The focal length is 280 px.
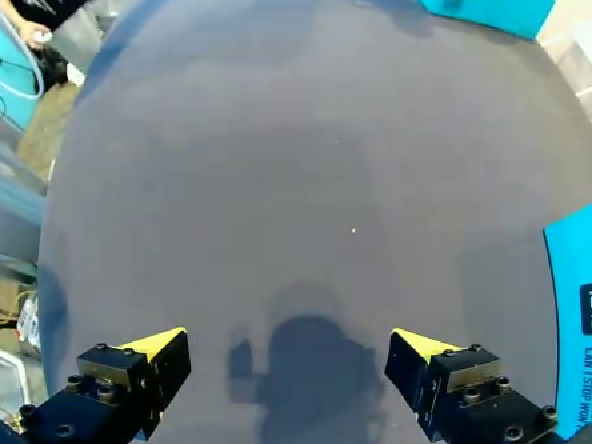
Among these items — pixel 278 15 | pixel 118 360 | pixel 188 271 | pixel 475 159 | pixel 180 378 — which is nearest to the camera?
pixel 118 360

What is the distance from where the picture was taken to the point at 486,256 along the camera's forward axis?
0.238 m

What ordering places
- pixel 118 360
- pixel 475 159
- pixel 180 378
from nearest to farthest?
1. pixel 118 360
2. pixel 180 378
3. pixel 475 159

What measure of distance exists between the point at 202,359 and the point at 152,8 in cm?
65.9

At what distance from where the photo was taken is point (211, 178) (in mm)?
275

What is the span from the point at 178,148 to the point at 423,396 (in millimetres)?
313

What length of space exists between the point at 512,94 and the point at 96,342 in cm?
64.6

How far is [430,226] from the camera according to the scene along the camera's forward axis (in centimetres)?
25.0

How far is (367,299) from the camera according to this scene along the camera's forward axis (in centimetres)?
23.4

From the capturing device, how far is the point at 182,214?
0.871 ft

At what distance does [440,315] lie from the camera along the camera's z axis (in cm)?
22.5

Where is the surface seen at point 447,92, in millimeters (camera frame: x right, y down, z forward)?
(198, -170, 301)

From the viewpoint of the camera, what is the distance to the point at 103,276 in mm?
249

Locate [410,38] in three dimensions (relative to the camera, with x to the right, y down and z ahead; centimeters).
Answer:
(17.5, -28.3, 33.7)

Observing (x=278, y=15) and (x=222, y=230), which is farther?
(x=278, y=15)

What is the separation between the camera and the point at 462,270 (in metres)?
0.236

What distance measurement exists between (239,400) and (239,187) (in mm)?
203

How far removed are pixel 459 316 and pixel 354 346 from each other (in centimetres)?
10.7

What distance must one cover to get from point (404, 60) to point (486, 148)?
16.1 centimetres

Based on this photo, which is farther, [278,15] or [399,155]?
[278,15]

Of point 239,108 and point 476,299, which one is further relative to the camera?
point 239,108

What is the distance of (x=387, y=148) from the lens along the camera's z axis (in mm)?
277

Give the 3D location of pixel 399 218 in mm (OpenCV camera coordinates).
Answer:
(98, -4, 254)
